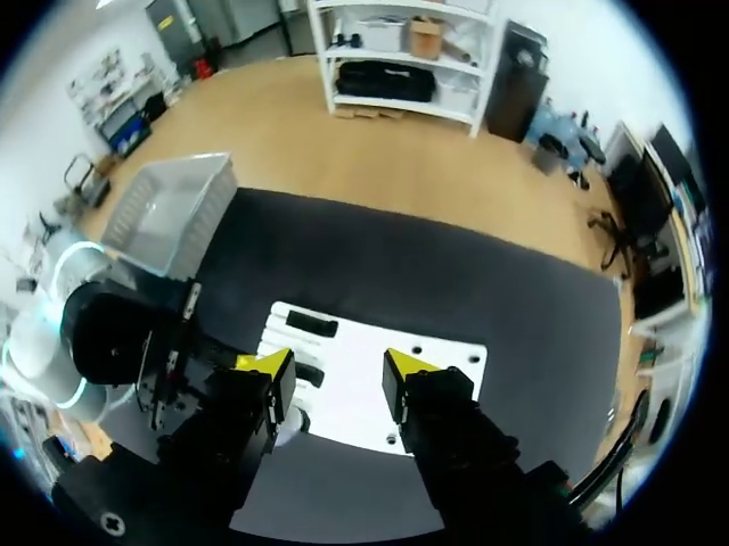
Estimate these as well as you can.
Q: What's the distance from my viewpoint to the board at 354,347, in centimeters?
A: 28.8cm
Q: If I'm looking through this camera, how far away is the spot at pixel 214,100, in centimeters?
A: 211.8cm
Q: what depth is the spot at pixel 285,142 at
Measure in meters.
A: 1.559m
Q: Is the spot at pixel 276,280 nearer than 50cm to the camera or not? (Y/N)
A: Y
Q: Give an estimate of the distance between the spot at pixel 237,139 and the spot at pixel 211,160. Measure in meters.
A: 1.693m
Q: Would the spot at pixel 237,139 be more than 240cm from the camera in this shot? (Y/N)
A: N
